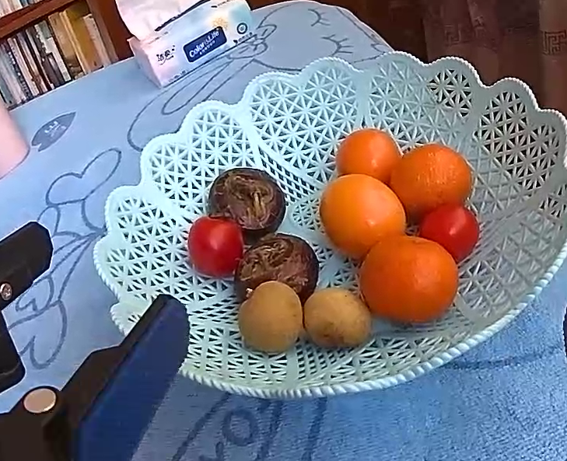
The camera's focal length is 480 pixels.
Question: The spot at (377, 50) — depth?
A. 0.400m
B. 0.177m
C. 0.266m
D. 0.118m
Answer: A. 0.400m

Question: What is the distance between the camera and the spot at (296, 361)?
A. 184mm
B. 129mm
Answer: A. 184mm

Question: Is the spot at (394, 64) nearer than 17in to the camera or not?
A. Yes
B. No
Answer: A. Yes

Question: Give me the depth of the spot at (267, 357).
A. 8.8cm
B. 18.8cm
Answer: B. 18.8cm

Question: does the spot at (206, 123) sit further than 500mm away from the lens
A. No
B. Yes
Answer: A. No

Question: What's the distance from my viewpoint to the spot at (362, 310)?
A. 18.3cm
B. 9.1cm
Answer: A. 18.3cm

